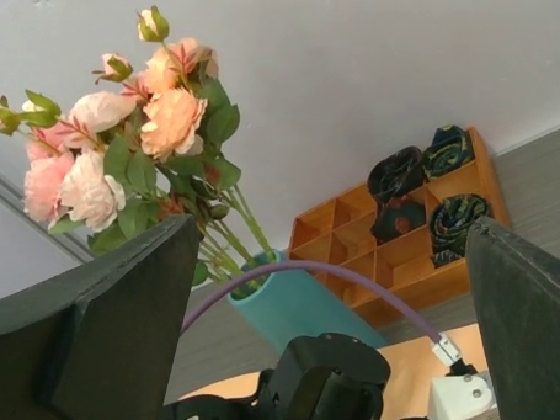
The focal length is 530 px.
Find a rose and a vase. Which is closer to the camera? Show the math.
Rose: pixel (92, 197), depth ≈ 44.8 cm
Vase: pixel (292, 308), depth ≈ 52.4 cm
Compare the depths: 44.8 < 52.4
Closer to the camera: rose
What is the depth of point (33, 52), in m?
0.821
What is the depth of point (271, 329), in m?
0.529
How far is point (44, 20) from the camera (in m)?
0.787
